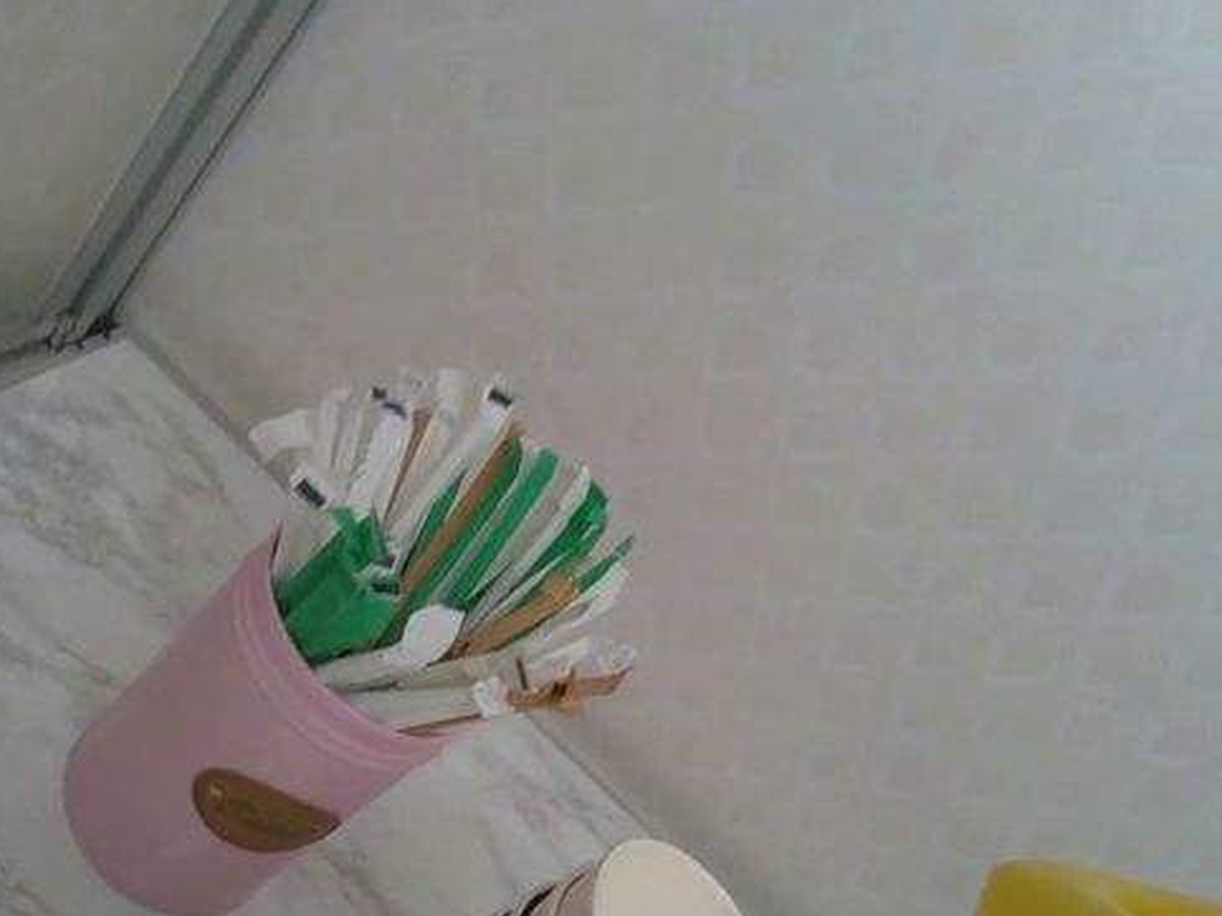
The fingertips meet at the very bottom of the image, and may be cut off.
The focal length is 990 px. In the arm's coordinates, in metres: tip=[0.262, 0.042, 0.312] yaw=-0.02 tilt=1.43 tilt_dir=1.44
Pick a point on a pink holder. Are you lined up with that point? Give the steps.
Pink holder: at (203, 778)
Going straight down, the gripper lands: below the image
Error right in the image ≈ 0.051 m
Error up in the image ≈ 0.179 m
Image right, in the arm's axes = (cos(yaw), sin(yaw)) = (cos(-0.02), sin(-0.02)) = (1.000, -0.020)
Image up, in the arm's axes = (-sin(yaw), cos(yaw)) = (0.020, 1.000)
Move = error right × image right + error up × image up = 0.051 × (1.000, -0.020) + 0.179 × (0.020, 1.000) = (0.055, 0.178) m
Goal = tip + move = (0.262, 0.042) + (0.055, 0.178) = (0.317, 0.220) m
Distance to move = √(0.055² + 0.178²) = 0.186 m
Lined up (within 0.02 m)? 0.186 ≥ 0.02, so no
